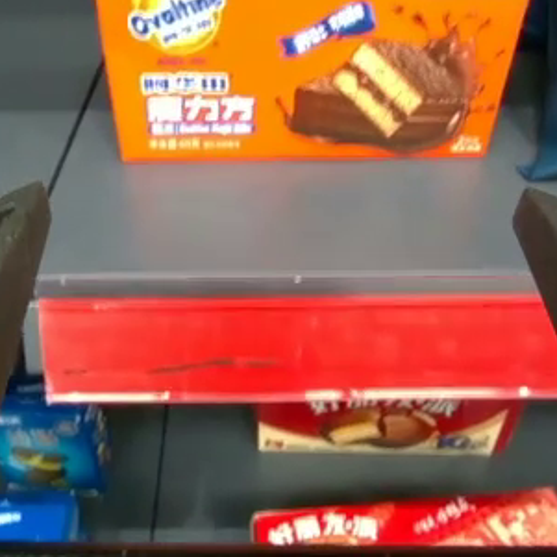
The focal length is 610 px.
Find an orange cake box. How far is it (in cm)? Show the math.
Position in the image: (309, 30)
Opposite edges: (102, 38), (516, 32)
Apparent size = √((516 − 102)² + (38 − 32)²) = 414 px
True size ≈ 17.5 cm
Depth = focal length × true size / apparent size = 610 × 17.5 / 414 = 25.8 cm
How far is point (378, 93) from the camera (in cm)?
27.0
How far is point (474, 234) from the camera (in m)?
0.25
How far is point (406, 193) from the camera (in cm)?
26.9
